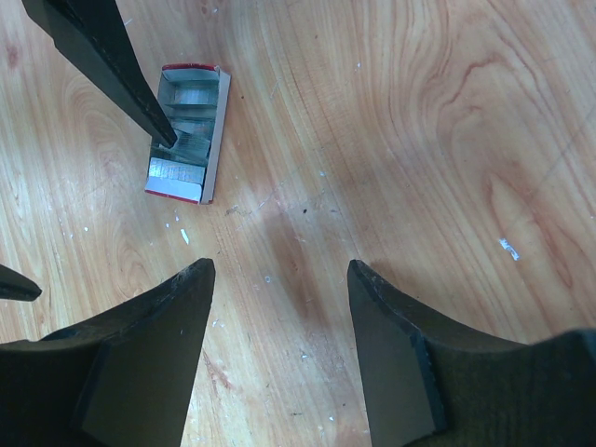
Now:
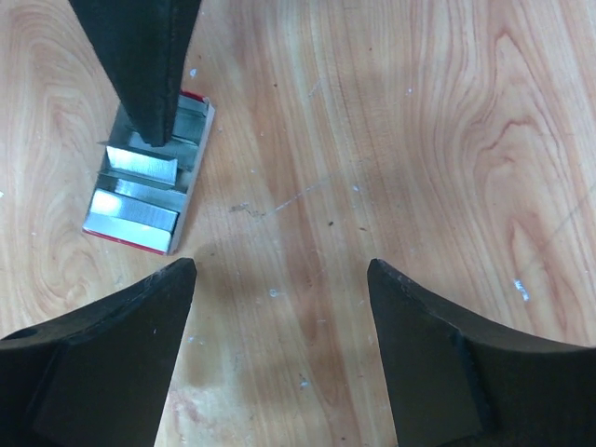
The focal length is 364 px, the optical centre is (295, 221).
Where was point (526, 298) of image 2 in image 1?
[516, 257]
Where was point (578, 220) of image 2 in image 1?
[574, 158]
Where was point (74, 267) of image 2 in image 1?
[134, 275]
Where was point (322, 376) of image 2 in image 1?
[318, 349]
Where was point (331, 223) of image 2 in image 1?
[305, 211]
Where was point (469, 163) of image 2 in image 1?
[430, 123]
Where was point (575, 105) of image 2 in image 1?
[554, 22]
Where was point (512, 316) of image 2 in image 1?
[501, 278]
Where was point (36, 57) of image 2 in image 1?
[89, 125]
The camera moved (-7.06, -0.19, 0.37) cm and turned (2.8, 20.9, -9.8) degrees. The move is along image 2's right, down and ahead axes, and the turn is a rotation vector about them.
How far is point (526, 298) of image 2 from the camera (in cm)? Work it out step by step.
Same point in image 1: (516, 257)
Lens distortion: small
Without the rotation = (516, 257) rotated by (-2.8, -20.9, 9.8) degrees = (354, 291)
Disparity in x = 354 - 526 = -172 px
Pixels from centre = 354 - 295 = 59 px
Depth = (focal length × move right - pixels from centre × move ahead) / disparity = (364 × (-7.06) - 59 × 0.37) / (-172) = (-2569.84 - 21.83) / (-172) = -2591.67 / (-172) = 15.1 cm
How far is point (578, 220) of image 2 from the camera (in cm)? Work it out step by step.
Same point in image 1: (574, 158)
Lens distortion: small
Without the rotation = (574, 158) rotated by (-2.8, -20.9, 9.8) degrees = (407, 215)
Disparity in x = 407 - 578 = -171 px
Pixels from centre = 407 - 295 = 112 px
Depth = (focal length × move right - pixels from centre × move ahead) / disparity = (364 × (-7.06) - 112 × 0.37) / (-171) = (-2569.84 - 41.44) / (-171) = -2611.28 / (-171) = 15.3 cm
